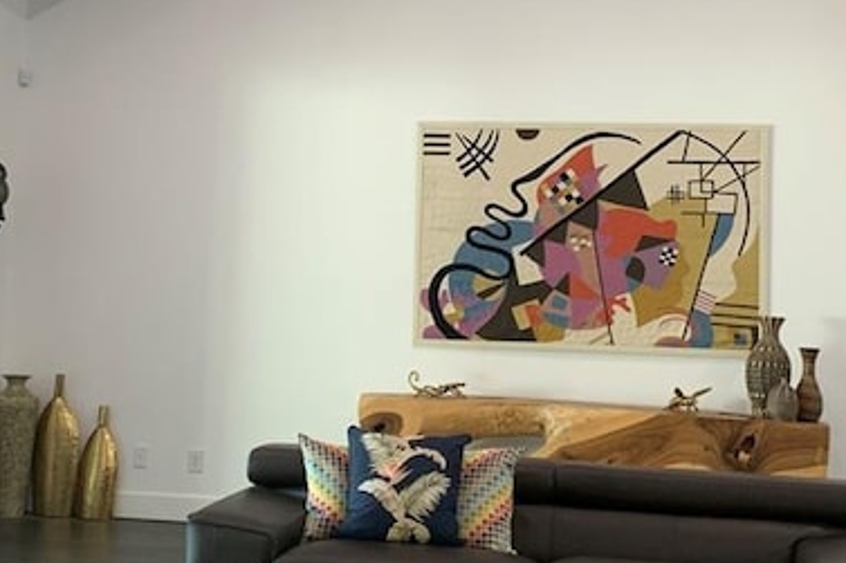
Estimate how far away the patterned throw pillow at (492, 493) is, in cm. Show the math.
Endpoints: (490, 446), (484, 550)
Real size ≈ 35.3 cm
Size in pixels = sqrt((490 - 484)^2 + (550 - 446)^2) = 104 px
Focal length ≈ 1410 px
Depth = focal length * real size / size in pixels = 1410 * 35.3 / 104 = 478.6 cm
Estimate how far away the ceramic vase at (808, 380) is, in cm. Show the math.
Endpoints: (807, 347), (811, 423)
Real size ≈ 34.5 cm
Size in pixels = sqrt((811 - 807)^2 + (423 - 347)^2) = 76 px
Depth = focal length * real size / size in pixels = 1410 * 34.5 / 76 = 640.1 cm
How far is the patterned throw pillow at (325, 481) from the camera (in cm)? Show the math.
Endpoints: (321, 439), (327, 538)
Real size ≈ 34.2 cm
Size in pixels = sqrt((327 - 321)^2 + (538 - 439)^2) = 99 px
Depth = focal length * real size / size in pixels = 1410 * 34.2 / 99 = 487.1 cm
